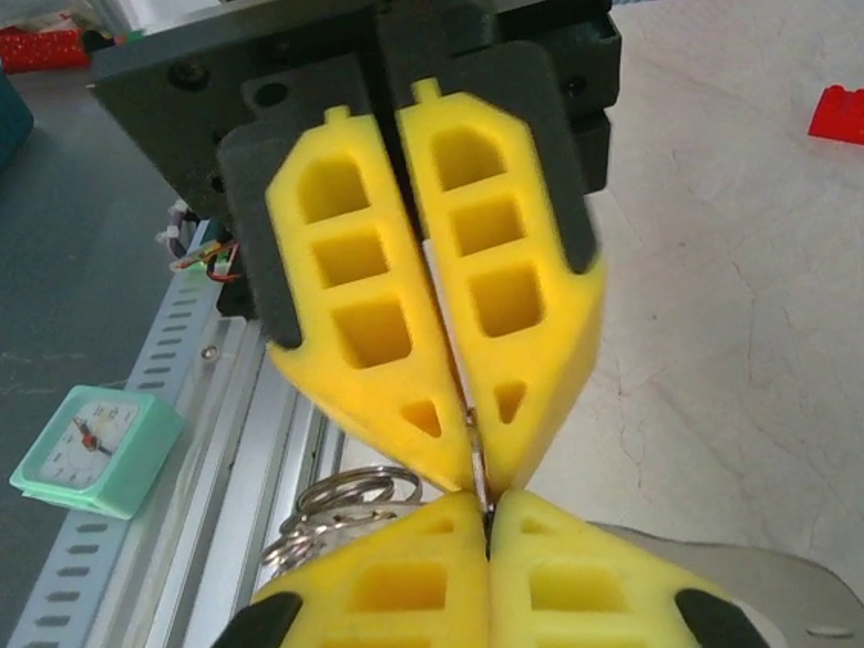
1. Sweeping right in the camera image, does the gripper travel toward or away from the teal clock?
away from
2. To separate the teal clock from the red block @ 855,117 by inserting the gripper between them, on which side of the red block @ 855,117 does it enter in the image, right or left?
left
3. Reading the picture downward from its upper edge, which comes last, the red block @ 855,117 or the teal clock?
the teal clock
